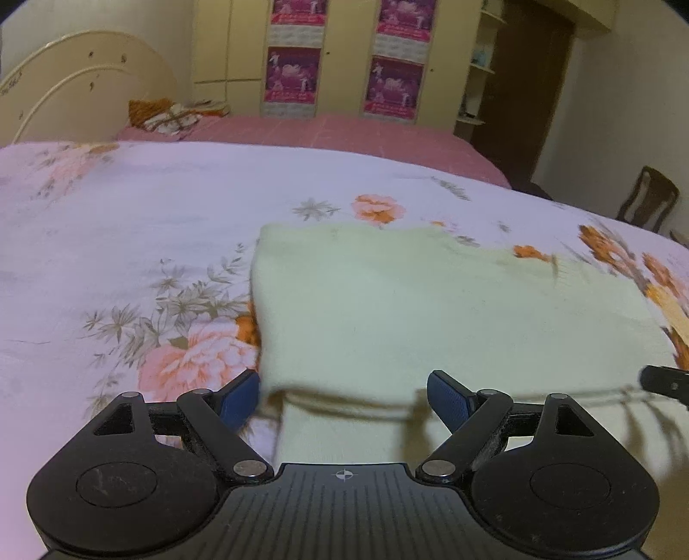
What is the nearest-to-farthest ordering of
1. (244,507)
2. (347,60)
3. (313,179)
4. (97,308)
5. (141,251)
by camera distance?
(244,507), (97,308), (141,251), (313,179), (347,60)

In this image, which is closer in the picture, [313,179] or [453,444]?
[453,444]

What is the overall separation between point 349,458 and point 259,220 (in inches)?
8.28

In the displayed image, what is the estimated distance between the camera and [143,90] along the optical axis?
121.4 cm

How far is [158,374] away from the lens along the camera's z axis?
156mm

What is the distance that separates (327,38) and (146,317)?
7.560 feet

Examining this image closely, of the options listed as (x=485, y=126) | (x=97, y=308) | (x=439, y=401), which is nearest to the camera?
(x=439, y=401)

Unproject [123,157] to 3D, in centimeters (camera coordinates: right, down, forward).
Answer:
(-29.6, -19.3, 32.7)

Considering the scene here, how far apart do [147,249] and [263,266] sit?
0.107 m

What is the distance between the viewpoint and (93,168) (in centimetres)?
29.9

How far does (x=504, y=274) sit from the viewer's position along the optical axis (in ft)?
0.828

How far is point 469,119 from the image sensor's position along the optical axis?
2178 mm

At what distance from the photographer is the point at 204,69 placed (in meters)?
1.699

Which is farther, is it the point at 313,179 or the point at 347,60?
the point at 347,60

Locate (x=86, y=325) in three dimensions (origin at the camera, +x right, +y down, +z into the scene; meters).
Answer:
(-0.172, 0.016, 0.164)

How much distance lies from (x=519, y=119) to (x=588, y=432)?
319.3cm

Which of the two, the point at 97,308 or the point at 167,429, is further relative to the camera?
the point at 97,308

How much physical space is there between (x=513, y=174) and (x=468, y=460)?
10.910ft

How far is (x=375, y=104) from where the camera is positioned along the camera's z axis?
198.9cm

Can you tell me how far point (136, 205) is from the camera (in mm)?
263

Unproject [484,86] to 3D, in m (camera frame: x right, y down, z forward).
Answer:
(1.209, -1.833, 2.101)

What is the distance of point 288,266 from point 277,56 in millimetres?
2266

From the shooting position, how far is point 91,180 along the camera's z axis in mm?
280
